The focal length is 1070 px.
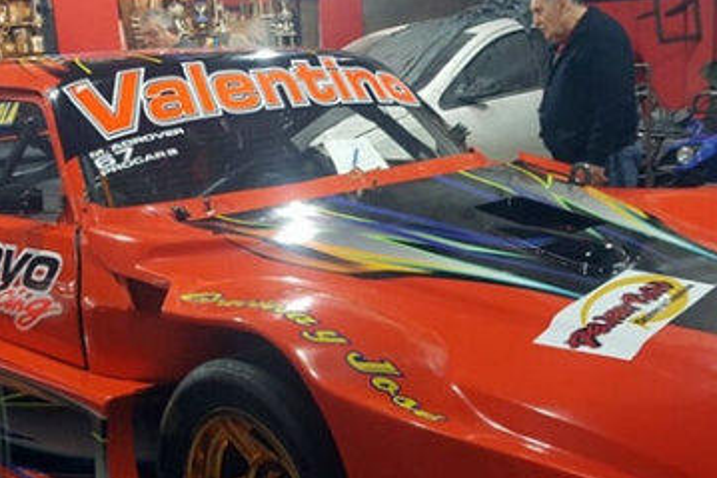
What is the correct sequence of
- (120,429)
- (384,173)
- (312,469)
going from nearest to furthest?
1. (312,469)
2. (120,429)
3. (384,173)

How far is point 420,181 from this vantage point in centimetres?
331

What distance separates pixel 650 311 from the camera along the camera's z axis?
7.28 feet

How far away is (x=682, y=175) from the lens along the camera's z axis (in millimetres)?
7147

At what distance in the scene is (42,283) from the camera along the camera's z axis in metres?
2.97

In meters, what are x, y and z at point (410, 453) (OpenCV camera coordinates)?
(0.09, 0.38, 1.89)

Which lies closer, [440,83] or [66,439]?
[66,439]

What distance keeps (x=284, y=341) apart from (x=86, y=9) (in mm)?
6404

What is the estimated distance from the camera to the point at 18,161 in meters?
3.44

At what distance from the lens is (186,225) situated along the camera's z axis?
282 centimetres

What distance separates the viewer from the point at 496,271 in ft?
8.05

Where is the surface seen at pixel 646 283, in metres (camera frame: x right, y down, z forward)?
(0.65, 0.10, 2.39)

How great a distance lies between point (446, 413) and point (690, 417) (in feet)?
1.40

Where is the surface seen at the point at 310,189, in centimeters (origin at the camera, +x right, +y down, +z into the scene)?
(-14, -14, 310)

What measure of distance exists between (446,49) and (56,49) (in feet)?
9.41

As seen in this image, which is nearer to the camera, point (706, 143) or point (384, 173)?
point (384, 173)

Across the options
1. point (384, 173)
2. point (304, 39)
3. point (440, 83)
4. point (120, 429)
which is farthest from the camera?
point (304, 39)

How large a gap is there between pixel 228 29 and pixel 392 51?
200 centimetres

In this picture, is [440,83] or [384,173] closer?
[384,173]

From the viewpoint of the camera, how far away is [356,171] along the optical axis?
10.7 feet

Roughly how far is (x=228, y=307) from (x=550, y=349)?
2.32 ft

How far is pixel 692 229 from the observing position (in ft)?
9.73

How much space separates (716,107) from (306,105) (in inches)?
270
